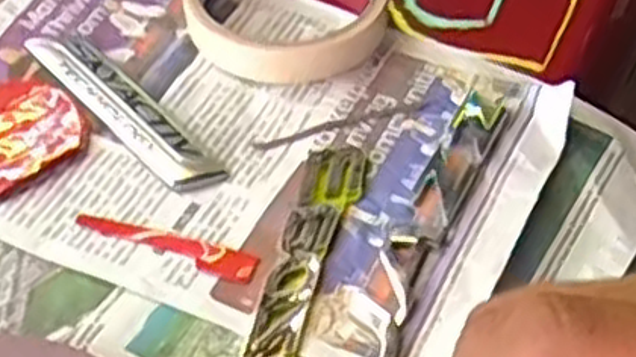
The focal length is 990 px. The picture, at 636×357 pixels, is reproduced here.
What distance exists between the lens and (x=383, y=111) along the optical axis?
16.28 inches

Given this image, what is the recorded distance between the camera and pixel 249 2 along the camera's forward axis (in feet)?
1.536

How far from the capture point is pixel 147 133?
408 mm

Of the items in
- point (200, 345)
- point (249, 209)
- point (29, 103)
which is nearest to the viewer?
point (200, 345)

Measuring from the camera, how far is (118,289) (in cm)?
36.6

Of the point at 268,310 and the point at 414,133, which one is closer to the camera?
the point at 268,310

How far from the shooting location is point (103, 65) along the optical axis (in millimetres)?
434

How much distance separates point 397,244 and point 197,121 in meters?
0.107

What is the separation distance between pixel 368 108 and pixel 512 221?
8.5 cm

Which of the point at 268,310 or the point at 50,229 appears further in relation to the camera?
the point at 50,229

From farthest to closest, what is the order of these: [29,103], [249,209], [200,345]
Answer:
[29,103] → [249,209] → [200,345]

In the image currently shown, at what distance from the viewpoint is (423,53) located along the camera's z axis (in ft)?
1.418

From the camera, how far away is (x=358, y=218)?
14.77 inches

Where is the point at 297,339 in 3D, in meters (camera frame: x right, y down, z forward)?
(-0.007, 0.056, 0.343)

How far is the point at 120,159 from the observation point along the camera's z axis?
0.407 m

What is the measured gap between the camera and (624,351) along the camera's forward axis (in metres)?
0.162

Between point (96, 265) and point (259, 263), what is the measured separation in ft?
0.200

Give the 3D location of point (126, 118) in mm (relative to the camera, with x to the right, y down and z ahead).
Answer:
(-76, -24, 413)

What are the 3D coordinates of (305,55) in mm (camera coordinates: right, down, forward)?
(-5, -51, 420)

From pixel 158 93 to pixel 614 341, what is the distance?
0.300 m

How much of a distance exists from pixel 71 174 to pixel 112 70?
0.052 m

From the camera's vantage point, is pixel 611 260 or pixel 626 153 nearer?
pixel 611 260

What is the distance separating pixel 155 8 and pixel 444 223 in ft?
0.587
